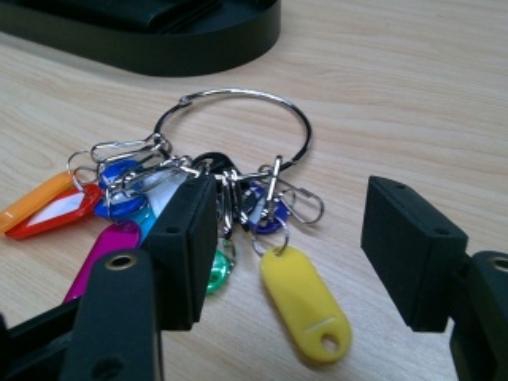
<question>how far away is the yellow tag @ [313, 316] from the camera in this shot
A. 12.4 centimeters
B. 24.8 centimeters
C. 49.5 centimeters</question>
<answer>A</answer>
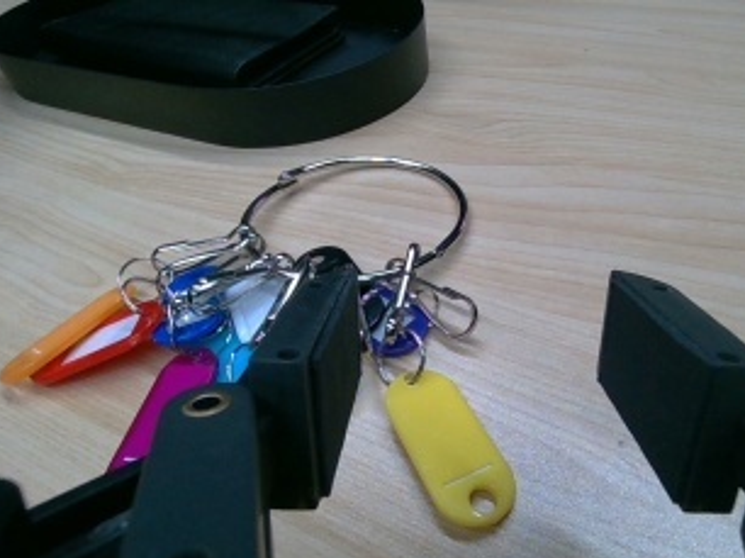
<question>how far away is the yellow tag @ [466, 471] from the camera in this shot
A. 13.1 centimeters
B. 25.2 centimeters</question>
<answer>A</answer>
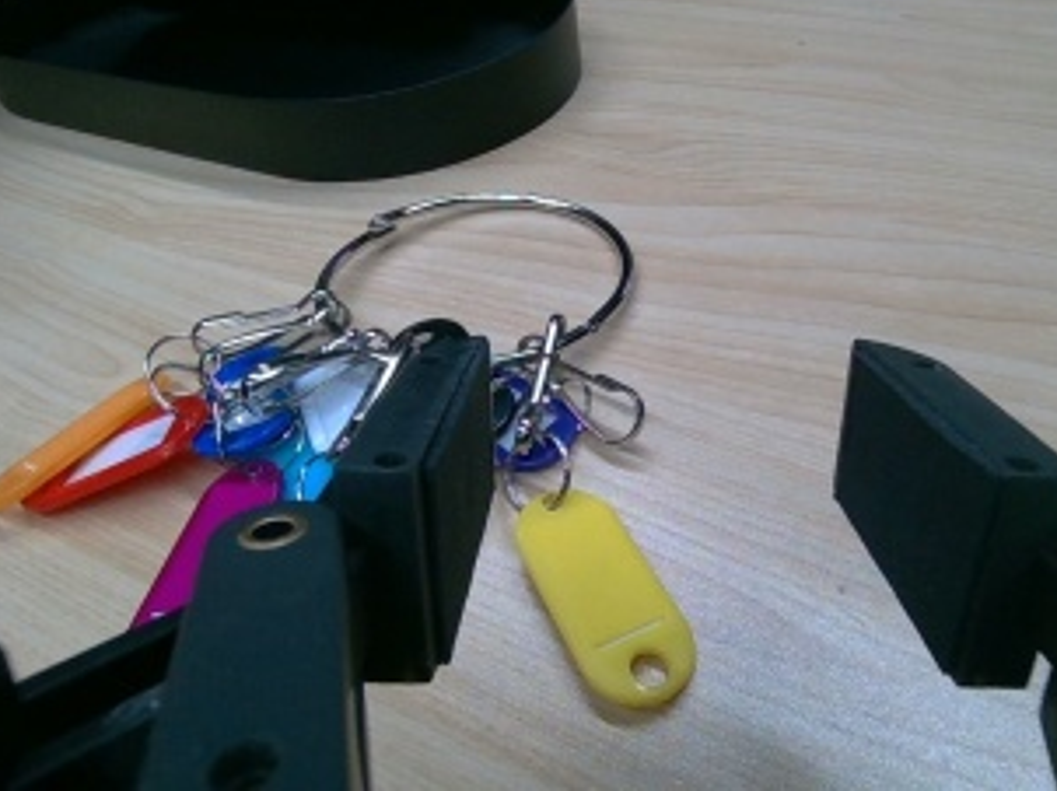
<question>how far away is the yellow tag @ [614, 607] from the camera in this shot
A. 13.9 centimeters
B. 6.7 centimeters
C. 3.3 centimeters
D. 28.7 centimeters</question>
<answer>A</answer>
